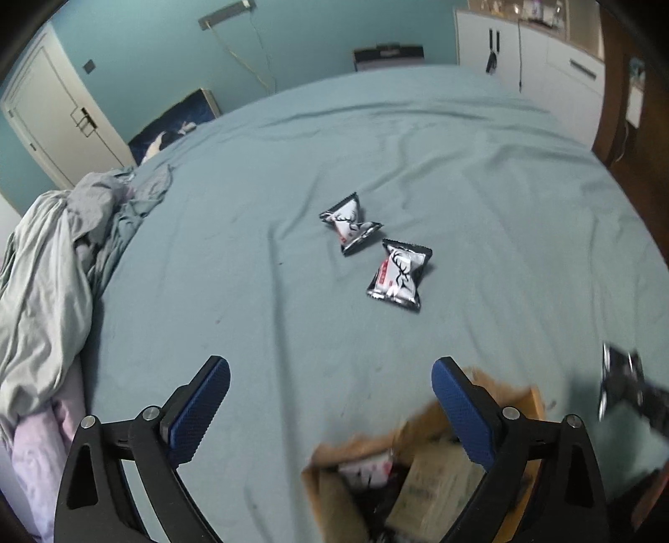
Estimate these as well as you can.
### How far apart, point to point, are point 528,430 and point 263,206 in inches?
The vector from point 528,430 to point 263,206 has a length of 17.2 inches.

### Can you tell me which is farther away, point 325,124 or point 263,206?
Between point 325,124 and point 263,206, the greater distance from the camera belongs to point 325,124.

### Camera distance of point 497,170 in inches?
The camera is separated from point 497,170 by 14.4 inches.

### For this image, determine the depth of point 397,130. (Unit: inches)
Point 397,130 appears at a camera distance of 18.4 inches.

